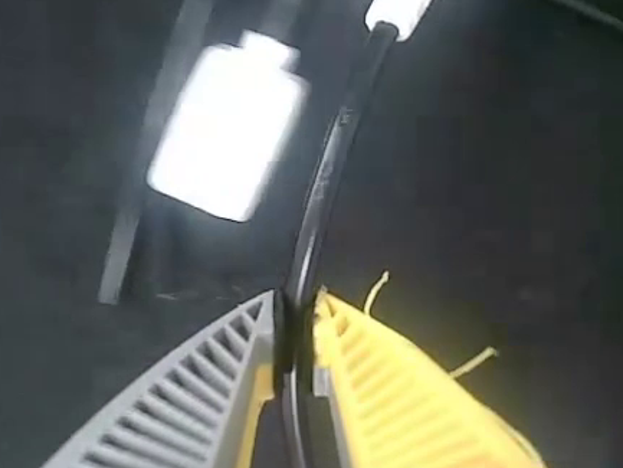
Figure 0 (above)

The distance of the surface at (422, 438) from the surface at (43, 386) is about 22.2 cm.
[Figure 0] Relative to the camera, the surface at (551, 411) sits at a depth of 24.4 cm.
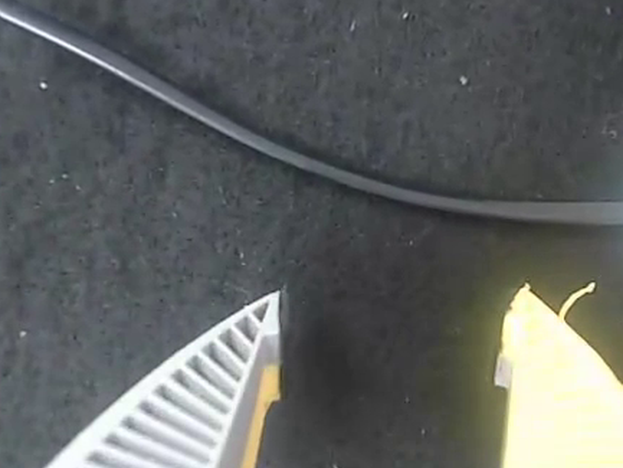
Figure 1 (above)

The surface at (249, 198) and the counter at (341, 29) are 3.9 cm apart.
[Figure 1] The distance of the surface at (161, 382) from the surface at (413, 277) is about 5.6 cm.
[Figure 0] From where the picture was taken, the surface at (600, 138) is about 20.5 cm away.
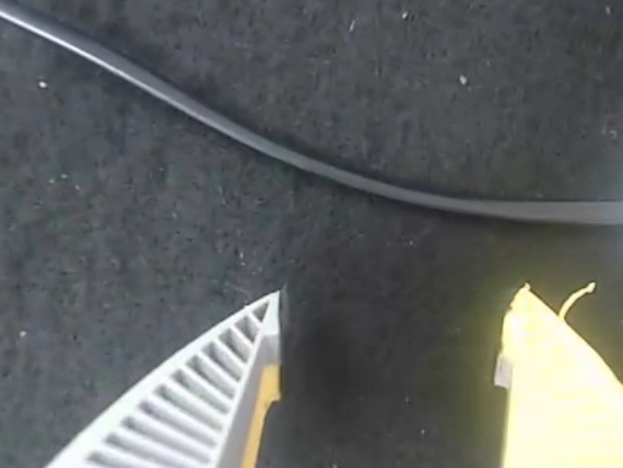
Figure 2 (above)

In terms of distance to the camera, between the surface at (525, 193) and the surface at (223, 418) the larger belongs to the surface at (525, 193).
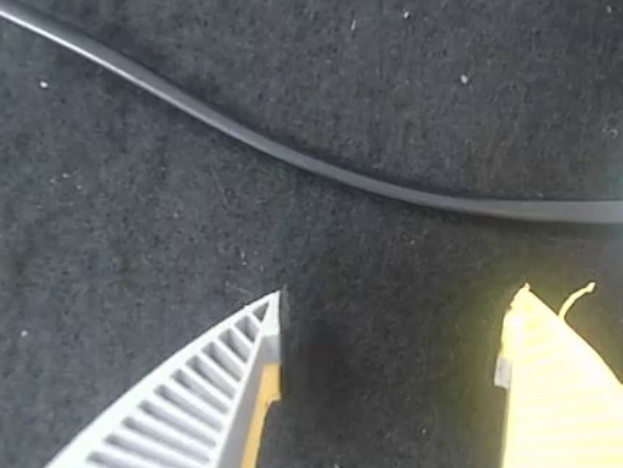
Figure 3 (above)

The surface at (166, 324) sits 13.4 cm from the camera.
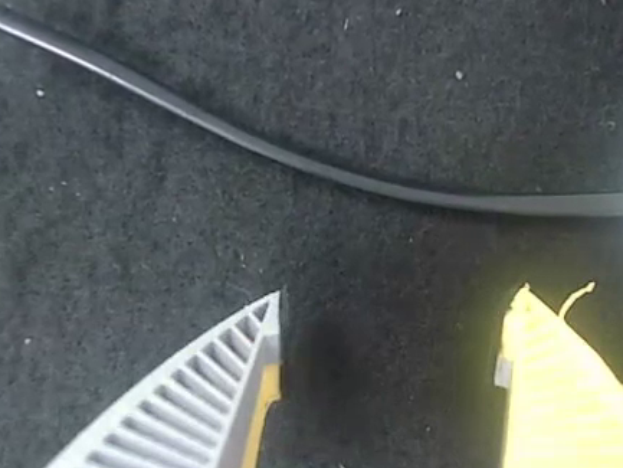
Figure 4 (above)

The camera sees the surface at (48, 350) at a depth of 13.5 cm.
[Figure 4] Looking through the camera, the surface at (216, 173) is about 13.4 cm away.
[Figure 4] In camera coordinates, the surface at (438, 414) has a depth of 13.2 cm.
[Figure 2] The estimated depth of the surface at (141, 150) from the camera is 13.4 cm.
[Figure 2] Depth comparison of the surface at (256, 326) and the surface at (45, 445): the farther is the surface at (45, 445).
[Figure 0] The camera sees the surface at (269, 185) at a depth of 22.9 cm.
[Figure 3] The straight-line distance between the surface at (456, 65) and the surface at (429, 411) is 7.1 cm.
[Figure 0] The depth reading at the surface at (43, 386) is 27.4 cm.
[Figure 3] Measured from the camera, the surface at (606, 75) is 13.1 cm away.
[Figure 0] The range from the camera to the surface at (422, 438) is 9.2 cm.
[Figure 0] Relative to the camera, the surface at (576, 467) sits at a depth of 25.2 cm.
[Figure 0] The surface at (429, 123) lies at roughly 20.9 cm from the camera.
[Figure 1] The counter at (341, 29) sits 13.3 cm from the camera.
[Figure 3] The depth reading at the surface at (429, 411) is 13.2 cm.
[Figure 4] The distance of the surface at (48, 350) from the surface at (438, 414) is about 7.9 cm.
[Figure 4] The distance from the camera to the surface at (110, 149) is 13.5 cm.
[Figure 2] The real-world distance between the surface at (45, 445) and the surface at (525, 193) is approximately 10.9 cm.
